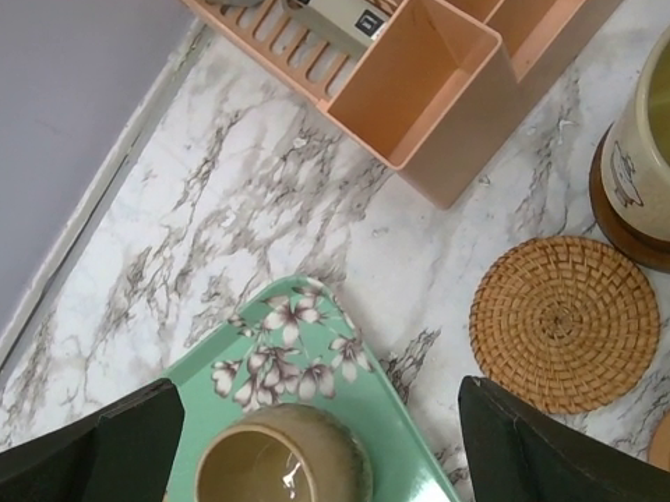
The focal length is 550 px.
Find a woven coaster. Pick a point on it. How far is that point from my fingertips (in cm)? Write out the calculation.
Where the fingertips would meet: at (319, 389), depth: about 14.9 cm
Woven coaster: at (566, 317), depth: about 32.5 cm
Forward = object depth - fingertip depth = 32.5 - 14.9 = 17.6 cm
Right of the fingertips: about 13.8 cm
Down from the fingertips: about -2.1 cm
Distance = sqrt(forward^2 + right^2 + down^2) = sqrt(17.6^2 + 13.8^2 + (-2.1)^2) = 22.5 cm
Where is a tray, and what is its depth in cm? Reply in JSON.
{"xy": [292, 335], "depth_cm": 41.1}
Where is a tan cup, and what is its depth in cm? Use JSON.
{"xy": [282, 481], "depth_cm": 38.4}
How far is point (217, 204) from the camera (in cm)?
45.9
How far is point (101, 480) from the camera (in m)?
0.101
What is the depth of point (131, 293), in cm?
49.7
